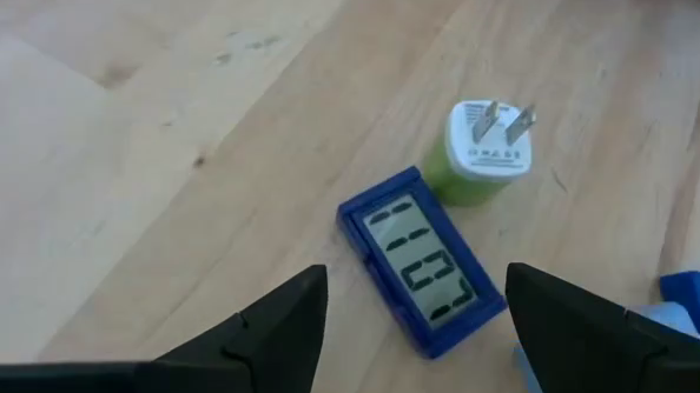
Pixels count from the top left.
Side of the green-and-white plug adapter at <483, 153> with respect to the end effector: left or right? Right, as far as I can tell.
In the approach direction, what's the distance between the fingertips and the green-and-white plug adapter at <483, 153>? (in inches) I'd say 1.2in.
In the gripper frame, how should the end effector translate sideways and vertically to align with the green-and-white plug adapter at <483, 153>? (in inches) Shift 1.0in right and 1.1in up.
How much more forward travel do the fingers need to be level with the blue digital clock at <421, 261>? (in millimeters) 25mm more.
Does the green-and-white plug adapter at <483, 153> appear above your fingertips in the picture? Yes.
